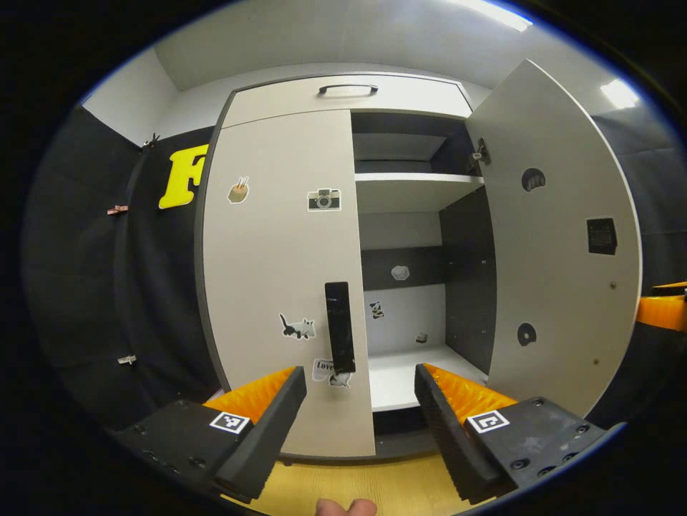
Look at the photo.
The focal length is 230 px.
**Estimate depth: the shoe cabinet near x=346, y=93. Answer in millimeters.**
341 mm

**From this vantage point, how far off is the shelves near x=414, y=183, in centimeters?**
37.9 cm

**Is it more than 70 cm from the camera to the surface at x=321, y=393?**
no

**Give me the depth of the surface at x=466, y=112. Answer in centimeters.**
32.6 cm

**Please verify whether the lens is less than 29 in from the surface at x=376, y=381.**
yes

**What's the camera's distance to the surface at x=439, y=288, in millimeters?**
634 mm

